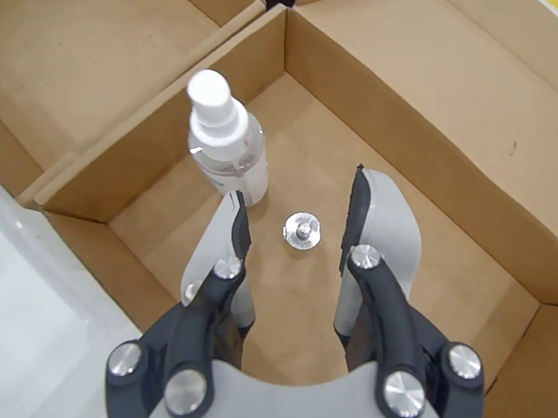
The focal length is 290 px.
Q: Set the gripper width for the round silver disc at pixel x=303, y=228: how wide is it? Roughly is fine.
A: 3 cm
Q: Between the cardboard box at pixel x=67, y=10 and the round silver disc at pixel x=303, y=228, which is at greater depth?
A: the cardboard box
